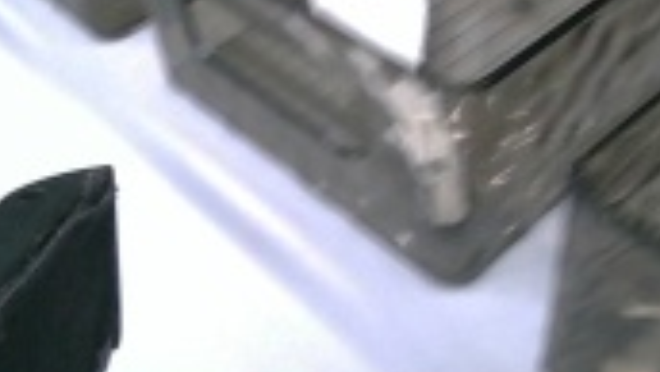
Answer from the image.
Q: Depth ordering question: the surface at x=259, y=101 in front of the surface at x=397, y=136 relative to the camera? Return a boolean.
A: False
Q: From where this photo was taken, how far away is the surface at x=335, y=243? Round it.
A: 0.26 metres
Q: closer to camera: the surface at x=577, y=347 or the surface at x=320, y=285?
A: The surface at x=577, y=347
Q: Tell me if the surface at x=516, y=201 is nearer to the camera than 0.11 metres. Return a boolean.
A: False
